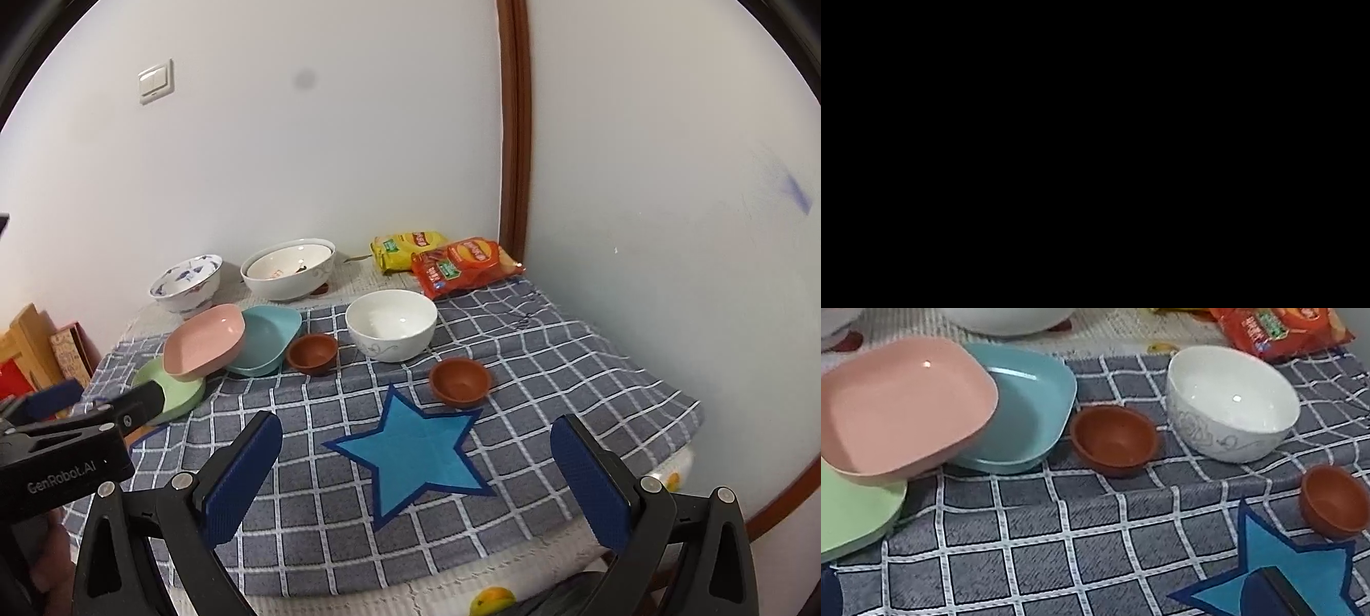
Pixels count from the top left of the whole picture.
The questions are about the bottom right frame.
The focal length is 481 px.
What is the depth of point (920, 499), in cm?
34.4
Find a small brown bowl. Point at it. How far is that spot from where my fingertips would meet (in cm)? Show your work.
Where the fingertips would meet: pixel (1042, 560), depth ~ 13.1 cm
Small brown bowl: pixel (1113, 438), depth ~ 40.4 cm
Forward = object depth - fingertip depth = 40.4 - 13.1 = 27.3 cm
Right of the fingertips ~ 6.0 cm
Down from the fingertips ~ -3.1 cm
Total distance = sqrt(forward**2 + right**2 + down**2) = sqrt(27.3**2 + 6.0**2 + (-3.1)**2) = 28.1 cm
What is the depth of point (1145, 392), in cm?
46.3
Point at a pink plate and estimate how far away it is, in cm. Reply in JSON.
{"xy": [901, 407], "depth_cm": 37.8}
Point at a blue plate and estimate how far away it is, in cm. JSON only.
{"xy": [1024, 402], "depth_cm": 43.8}
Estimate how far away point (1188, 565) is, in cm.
32.2
